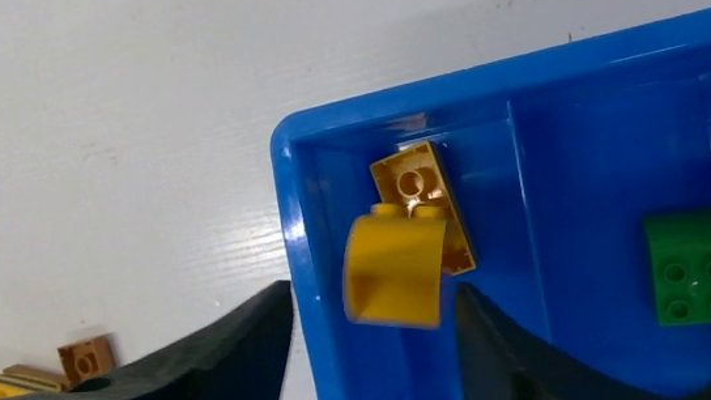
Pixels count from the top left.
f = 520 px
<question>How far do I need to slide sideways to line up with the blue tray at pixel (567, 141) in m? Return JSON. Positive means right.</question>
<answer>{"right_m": 0.089}</answer>
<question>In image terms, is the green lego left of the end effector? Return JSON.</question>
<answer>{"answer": false}</answer>
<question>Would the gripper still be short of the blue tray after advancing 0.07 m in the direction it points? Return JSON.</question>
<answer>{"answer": true}</answer>
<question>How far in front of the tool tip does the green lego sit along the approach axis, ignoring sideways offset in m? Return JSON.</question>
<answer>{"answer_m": 0.052}</answer>
